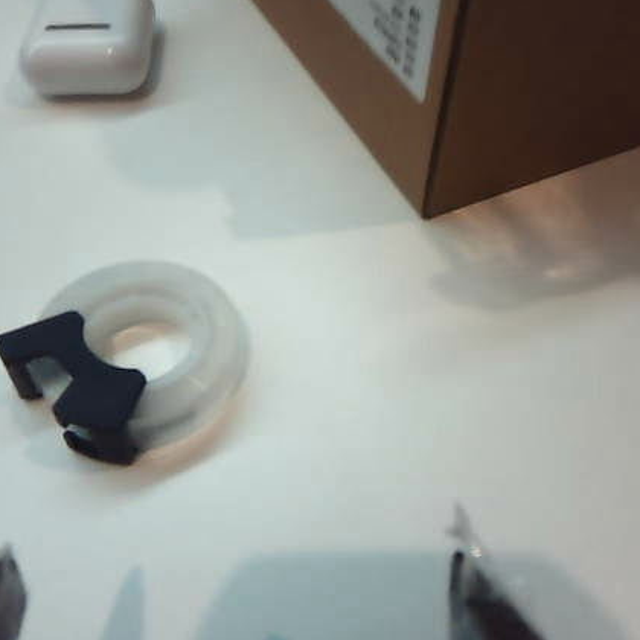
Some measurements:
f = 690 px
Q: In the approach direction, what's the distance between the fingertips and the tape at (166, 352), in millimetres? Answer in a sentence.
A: The along-axis distance from the fingertips to the tape at (166, 352) works out to 86 mm.
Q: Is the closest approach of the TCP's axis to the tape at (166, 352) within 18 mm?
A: no
